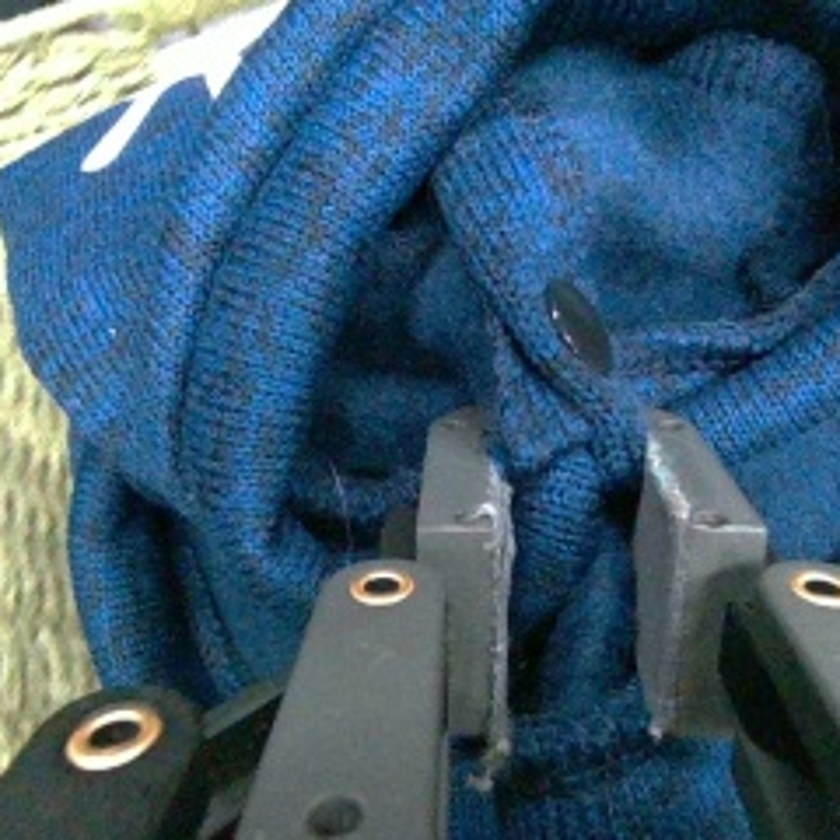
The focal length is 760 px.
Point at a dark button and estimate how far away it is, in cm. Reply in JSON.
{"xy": [579, 327], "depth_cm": 9.5}
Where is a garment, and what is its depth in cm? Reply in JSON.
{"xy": [726, 264], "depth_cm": 11.2}
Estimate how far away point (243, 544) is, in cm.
9.4
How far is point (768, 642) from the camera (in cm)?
6.7
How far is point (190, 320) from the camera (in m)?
0.089
